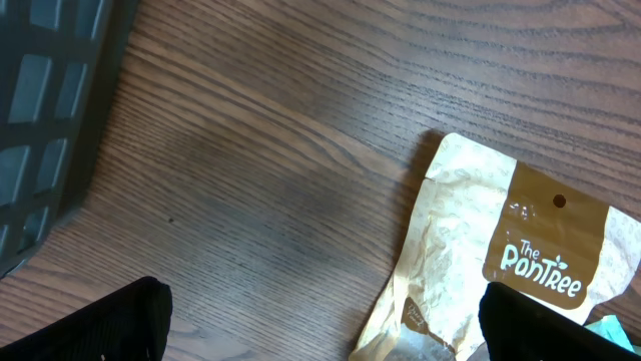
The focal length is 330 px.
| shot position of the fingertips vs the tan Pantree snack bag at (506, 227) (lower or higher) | lower |
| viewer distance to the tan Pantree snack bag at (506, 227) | 17.2cm |
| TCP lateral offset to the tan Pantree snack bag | right: 9.9cm |
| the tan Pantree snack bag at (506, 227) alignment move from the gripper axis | right: 9.9cm, down: 2.6cm |
